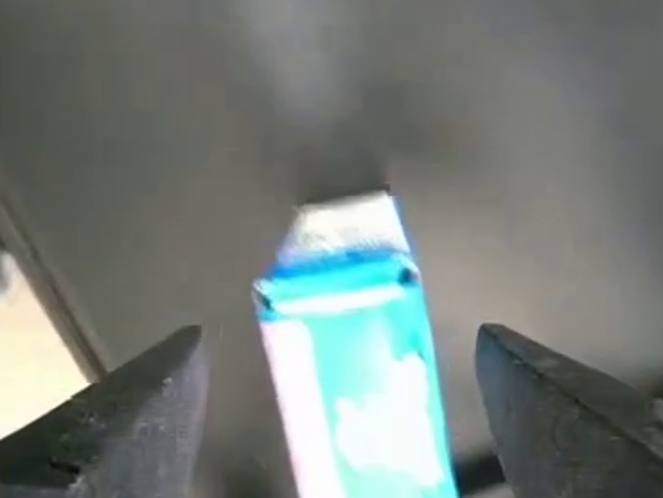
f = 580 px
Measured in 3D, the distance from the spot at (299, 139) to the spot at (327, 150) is 1.3 centimeters.
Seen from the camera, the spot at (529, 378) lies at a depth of 8.6 centimeters.
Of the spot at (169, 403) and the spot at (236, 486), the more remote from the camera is the spot at (236, 486).
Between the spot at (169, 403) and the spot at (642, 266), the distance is 23.1 centimeters.
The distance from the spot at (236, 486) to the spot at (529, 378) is 24.2 centimeters.
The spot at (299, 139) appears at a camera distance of 24.9 centimeters.
